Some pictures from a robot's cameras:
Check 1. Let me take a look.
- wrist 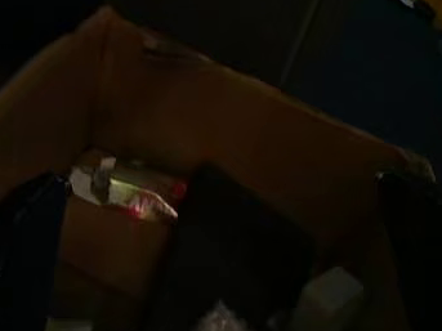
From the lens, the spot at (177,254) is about 438 mm away.
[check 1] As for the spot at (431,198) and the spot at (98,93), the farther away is the spot at (98,93).
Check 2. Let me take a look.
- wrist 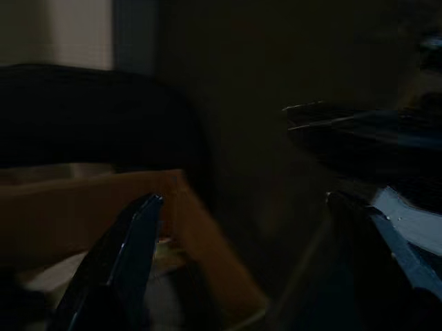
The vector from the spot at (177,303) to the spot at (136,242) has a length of 415 mm.
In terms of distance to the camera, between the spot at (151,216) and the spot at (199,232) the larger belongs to the spot at (199,232).
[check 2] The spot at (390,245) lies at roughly 74 mm from the camera.
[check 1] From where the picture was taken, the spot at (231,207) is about 495 mm away.
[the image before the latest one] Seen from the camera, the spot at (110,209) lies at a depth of 511 mm.
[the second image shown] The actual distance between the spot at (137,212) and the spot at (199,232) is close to 472 mm.
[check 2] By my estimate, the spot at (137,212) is 89 mm from the camera.
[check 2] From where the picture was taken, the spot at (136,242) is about 83 mm away.
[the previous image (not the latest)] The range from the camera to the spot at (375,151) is 447 mm.
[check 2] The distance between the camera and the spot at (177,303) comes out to 443 mm.
